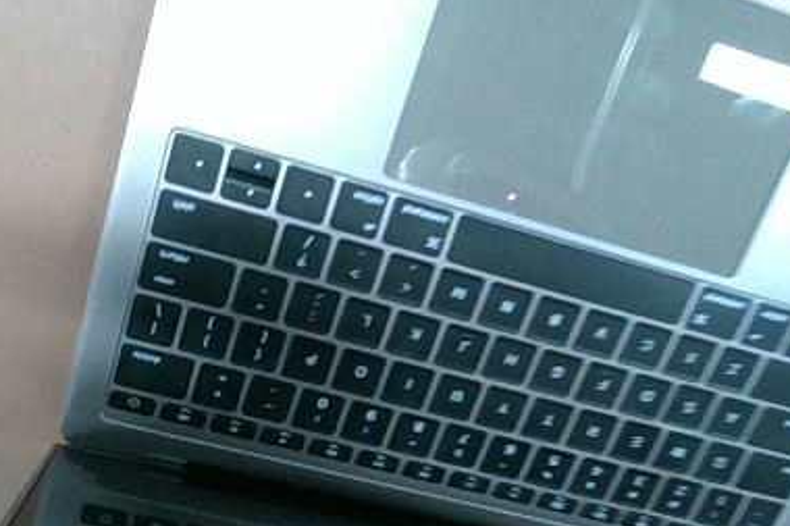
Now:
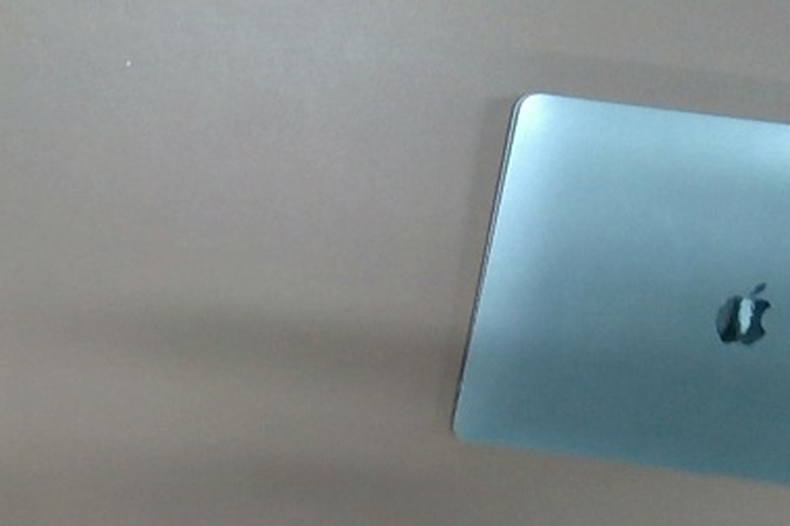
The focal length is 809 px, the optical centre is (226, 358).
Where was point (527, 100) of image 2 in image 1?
out of view
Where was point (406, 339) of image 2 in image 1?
out of view
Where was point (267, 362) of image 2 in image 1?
out of view
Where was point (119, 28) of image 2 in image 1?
out of view
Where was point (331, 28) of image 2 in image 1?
out of view
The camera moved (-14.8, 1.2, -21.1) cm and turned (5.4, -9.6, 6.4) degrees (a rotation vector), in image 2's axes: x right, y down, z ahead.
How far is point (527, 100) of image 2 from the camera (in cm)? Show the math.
Match in image 1: out of view, so can't triangulate
Depth ≈ 45.3 cm
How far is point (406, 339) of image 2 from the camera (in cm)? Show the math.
Match in image 1: out of view, so can't triangulate
Depth ≈ 49.9 cm
